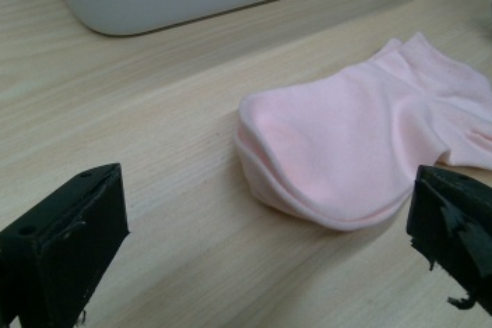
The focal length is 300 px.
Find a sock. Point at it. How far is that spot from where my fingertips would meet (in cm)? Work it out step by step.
Where the fingertips would meet: at (264, 180), depth ≈ 11.4 cm
Sock: at (362, 140), depth ≈ 15.9 cm
Ahead = object depth - fingertip depth = 15.9 - 11.4 = 4.5 cm
Right of the fingertips ≈ 5.5 cm
Down from the fingertips ≈ -1.8 cm
Total distance = √(ahead² + right² + down²) = √(4.5² + 5.5² + (-1.8)²) = 7.3 cm
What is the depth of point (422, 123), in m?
0.168
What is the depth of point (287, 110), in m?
0.154
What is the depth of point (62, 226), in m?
0.063
